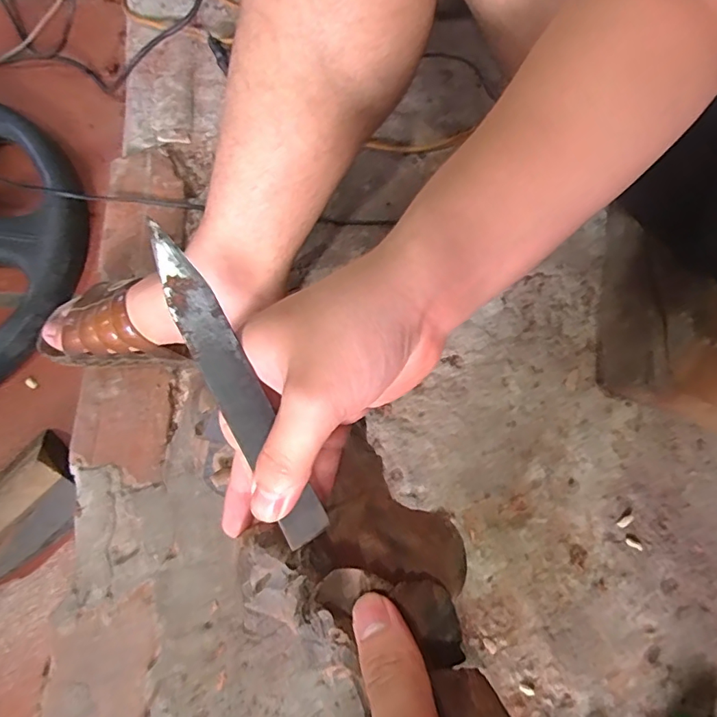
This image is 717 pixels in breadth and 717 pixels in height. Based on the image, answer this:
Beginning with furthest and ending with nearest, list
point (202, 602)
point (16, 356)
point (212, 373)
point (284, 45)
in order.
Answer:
point (16, 356) → point (202, 602) → point (284, 45) → point (212, 373)

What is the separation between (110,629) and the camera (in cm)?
42.8

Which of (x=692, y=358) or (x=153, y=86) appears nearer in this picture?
(x=692, y=358)

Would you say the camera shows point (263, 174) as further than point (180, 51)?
No

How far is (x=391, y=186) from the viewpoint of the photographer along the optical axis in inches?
22.89

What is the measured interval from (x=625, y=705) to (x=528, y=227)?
46.5 cm

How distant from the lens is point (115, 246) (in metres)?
0.541

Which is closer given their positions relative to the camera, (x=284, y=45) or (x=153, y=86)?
(x=284, y=45)

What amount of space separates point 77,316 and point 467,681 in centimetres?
44.1

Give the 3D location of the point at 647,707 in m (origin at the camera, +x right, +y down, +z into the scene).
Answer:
(0.261, 0.315, 0.439)

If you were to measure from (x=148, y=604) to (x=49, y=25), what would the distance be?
78.8 centimetres

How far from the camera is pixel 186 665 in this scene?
42.1 centimetres

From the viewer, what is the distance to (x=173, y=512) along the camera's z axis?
0.454 m

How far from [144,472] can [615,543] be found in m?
0.465

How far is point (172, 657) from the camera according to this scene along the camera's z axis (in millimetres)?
422

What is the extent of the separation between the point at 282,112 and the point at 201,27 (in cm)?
40.2

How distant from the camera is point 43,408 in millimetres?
578

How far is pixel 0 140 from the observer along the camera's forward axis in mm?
636

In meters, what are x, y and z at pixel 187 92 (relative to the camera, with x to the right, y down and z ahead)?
(-0.214, -0.332, 0.607)

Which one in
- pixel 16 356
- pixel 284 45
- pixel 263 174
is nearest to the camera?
pixel 284 45

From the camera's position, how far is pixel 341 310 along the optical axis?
0.608ft

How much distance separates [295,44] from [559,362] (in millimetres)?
399

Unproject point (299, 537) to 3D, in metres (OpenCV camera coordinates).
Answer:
(-0.026, 0.078, 0.212)
